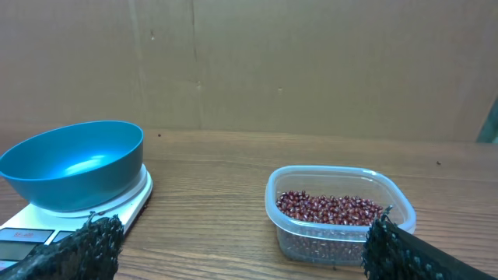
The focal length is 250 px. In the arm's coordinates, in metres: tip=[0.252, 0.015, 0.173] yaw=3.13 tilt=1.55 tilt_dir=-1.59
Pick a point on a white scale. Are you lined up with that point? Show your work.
White scale: pixel (39, 225)
Where the gripper would land, going straight down: below the image
Offset right in the image: about -0.259 m
Offset up in the image: about 0.163 m
Image right, in the arm's axes = (cos(yaw), sin(yaw)) = (cos(3.13), sin(3.13)) = (-1.000, 0.012)
Image up, in the arm's axes = (-sin(yaw), cos(yaw)) = (-0.012, -1.000)
Move = offset right * image right + offset up * image up = -0.259 * (-1.000, 0.012) + 0.163 * (-0.012, -1.000) = (0.257, -0.166) m
New position = tip + move = (0.252, 0.015) + (0.257, -0.166) = (0.509, -0.151) m
Length of the move = sqrt(0.257^2 + (-0.166)^2) = 0.306 m
Lined up (within 0.02 m)? 0.306 >= 0.02, so no
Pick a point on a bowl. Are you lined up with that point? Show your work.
Bowl: pixel (313, 242)
Where the gripper would land, going straight down: below the image
Offset right in the image: about 0.071 m
Offset up in the image: about 0.117 m
Image right, in the arm's axes = (cos(yaw), sin(yaw)) = (cos(3.13), sin(3.13)) = (-1.000, 0.012)
Image up, in the arm's axes = (-sin(yaw), cos(yaw)) = (-0.012, -1.000)
Move = offset right * image right + offset up * image up = 0.071 * (-1.000, 0.012) + 0.117 * (-0.012, -1.000) = (-0.072, -0.116) m
New position = tip + move = (0.252, 0.015) + (-0.072, -0.116) = (0.180, -0.101) m
Length of the move = sqrt((-0.072)^2 + (-0.116)^2) = 0.137 m
Lined up (within 0.02 m)? 0.137 >= 0.02, so no
